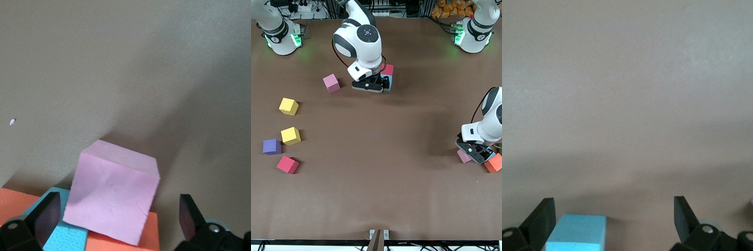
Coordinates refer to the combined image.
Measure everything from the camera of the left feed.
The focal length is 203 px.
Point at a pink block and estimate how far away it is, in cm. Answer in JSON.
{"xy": [113, 195], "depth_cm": 15.6}
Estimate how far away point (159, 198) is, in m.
0.22
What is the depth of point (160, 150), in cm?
21.0
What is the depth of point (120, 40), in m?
0.20
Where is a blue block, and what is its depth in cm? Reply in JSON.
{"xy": [66, 230], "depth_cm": 16.3}
